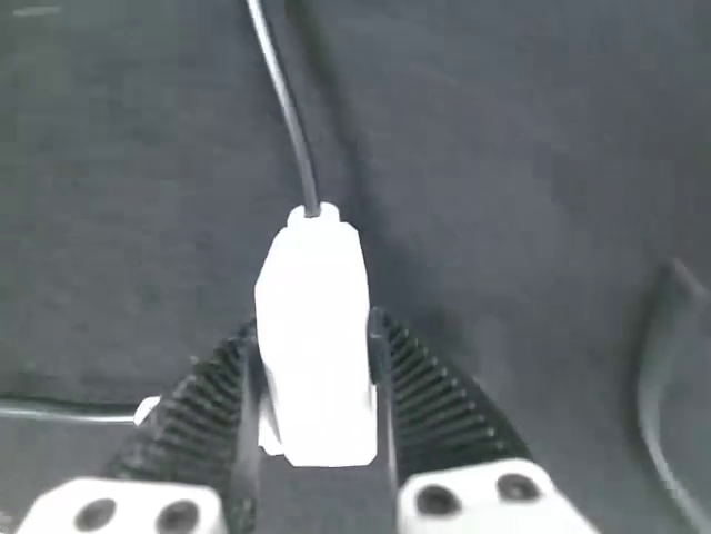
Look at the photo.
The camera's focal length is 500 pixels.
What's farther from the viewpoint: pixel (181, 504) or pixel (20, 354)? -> Pixel (20, 354).
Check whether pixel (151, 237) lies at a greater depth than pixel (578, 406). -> No.
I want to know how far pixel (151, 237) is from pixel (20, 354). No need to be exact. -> 6 cm.
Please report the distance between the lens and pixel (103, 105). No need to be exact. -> 11 cm.
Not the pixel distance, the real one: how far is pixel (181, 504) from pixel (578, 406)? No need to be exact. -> 11 cm.
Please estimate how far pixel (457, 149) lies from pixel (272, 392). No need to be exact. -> 7 cm.
